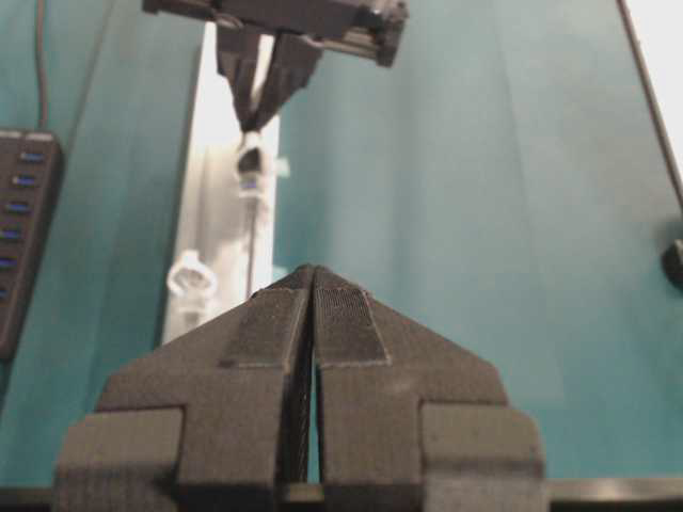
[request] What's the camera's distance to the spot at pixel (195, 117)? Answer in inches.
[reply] ~19.5 in
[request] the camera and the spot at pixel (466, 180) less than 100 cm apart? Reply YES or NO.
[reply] YES
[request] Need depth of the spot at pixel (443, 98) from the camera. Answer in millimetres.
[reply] ~553 mm
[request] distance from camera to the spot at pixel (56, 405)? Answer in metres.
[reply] ~0.384 m
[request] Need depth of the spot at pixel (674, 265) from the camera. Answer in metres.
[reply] ~0.487 m
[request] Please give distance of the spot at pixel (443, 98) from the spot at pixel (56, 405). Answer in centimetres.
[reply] ~36.7 cm
